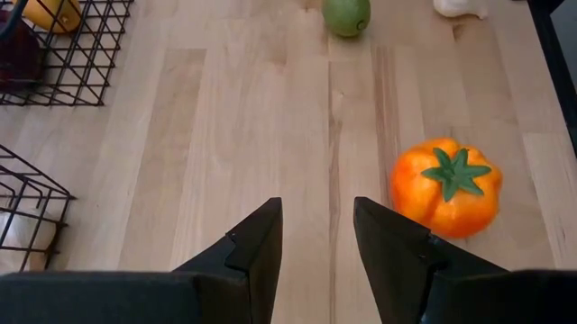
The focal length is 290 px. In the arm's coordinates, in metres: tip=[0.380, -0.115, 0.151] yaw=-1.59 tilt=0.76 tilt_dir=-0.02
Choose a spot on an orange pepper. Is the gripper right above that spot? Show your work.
Orange pepper: at (445, 179)
Spot straight below the gripper: (305, 257)
Error right in the image ≈ 0.099 m
Error up in the image ≈ 0.046 m
Image right, in the arm's axes = (cos(yaw), sin(yaw)) = (cos(-1.59), sin(-1.59)) = (-0.019, -1.000)
Image up, in the arm's axes = (-sin(yaw), cos(yaw)) = (1.000, -0.019)
Move = error right × image right + error up × image up = 0.099 × (-0.019, -1.000) + 0.046 × (1.000, -0.019) = (0.044, -0.100) m
New position = tip + move = (0.380, -0.115) + (0.044, -0.100) = (0.424, -0.215) m
Length of the move = √(0.044² + (-0.100)²) = 0.109 m
Lined up (within 0.02 m)? 0.109 ≥ 0.02, so no
